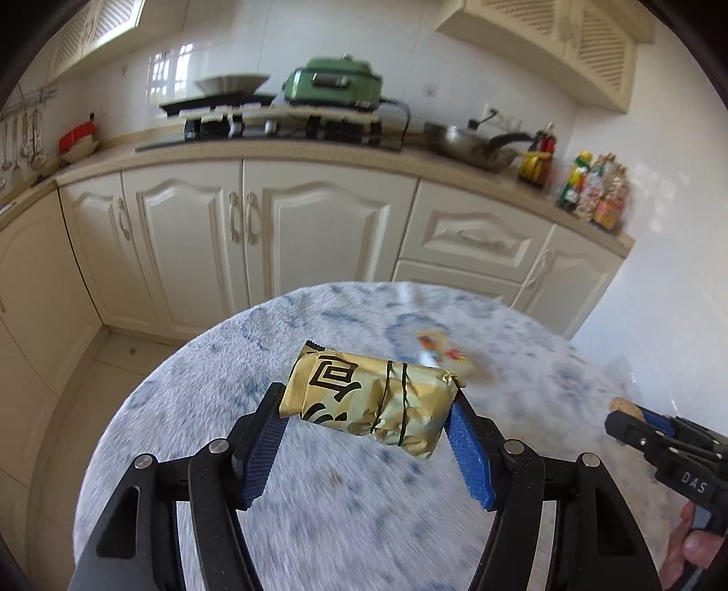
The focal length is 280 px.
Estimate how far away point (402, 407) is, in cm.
10.2
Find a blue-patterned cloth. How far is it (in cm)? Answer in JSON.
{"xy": [352, 513], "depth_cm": 12.6}
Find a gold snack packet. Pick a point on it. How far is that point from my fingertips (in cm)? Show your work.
Where the fingertips would meet: at (364, 392), depth ≈ 13.1 cm
Gold snack packet: at (357, 394), depth ≈ 10.3 cm
Ahead = object depth - fingertip depth = 10.3 - 13.1 = -2.8 cm
Right of the fingertips ≈ -0.3 cm
Down from the fingertips ≈ -0.6 cm
Straight-line distance = sqrt(ahead^2 + right^2 + down^2) = sqrt((-2.8)^2 + (-0.3)^2 + (-0.6)^2) = 2.9 cm
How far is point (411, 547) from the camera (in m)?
0.114
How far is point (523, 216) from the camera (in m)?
0.548
